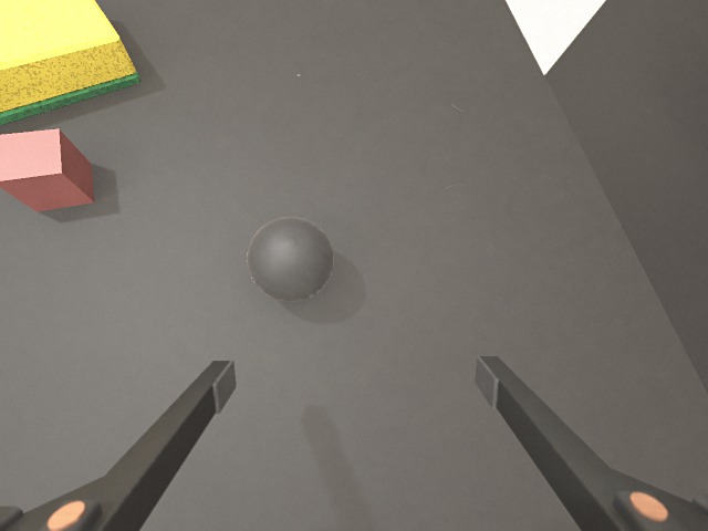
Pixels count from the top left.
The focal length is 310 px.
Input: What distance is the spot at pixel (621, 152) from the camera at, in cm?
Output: 36.5 centimeters.
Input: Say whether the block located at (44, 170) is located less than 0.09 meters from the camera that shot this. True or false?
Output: False.
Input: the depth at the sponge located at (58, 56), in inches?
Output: 6.6 inches.
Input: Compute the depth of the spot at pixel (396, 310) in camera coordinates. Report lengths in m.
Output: 0.181 meters.
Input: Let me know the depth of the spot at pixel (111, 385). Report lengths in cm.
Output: 14.4 centimeters.
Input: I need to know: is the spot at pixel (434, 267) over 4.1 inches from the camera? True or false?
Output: True.
